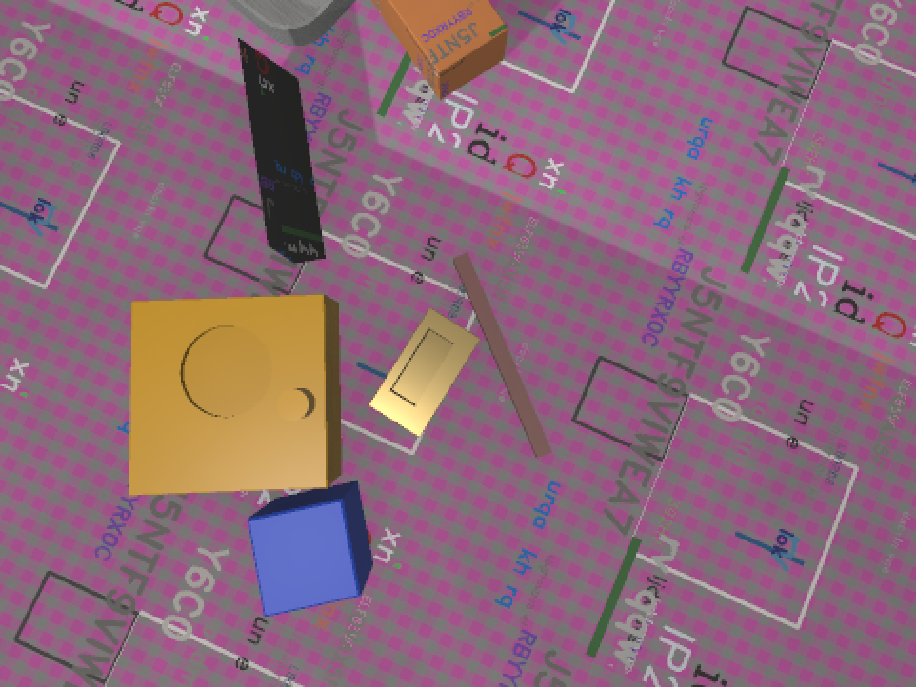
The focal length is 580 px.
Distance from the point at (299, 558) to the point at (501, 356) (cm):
16
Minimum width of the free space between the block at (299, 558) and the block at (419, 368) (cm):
5
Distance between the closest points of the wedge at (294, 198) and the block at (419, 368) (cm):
8
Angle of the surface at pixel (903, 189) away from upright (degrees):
90
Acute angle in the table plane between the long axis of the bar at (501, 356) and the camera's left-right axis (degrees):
67
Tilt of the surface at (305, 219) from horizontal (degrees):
69
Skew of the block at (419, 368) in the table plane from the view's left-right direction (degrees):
58
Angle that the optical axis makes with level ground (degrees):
87
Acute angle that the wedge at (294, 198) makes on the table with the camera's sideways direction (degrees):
80
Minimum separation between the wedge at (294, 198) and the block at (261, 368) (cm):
3
